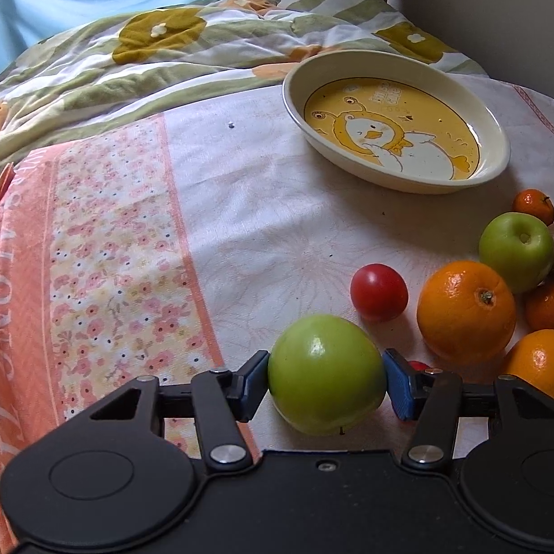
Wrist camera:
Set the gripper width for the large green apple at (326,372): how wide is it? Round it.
Around 5 centimetres, I'd say.
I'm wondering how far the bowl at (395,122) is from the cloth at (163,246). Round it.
My estimate is 22 centimetres.
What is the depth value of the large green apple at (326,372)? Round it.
Around 12 centimetres.
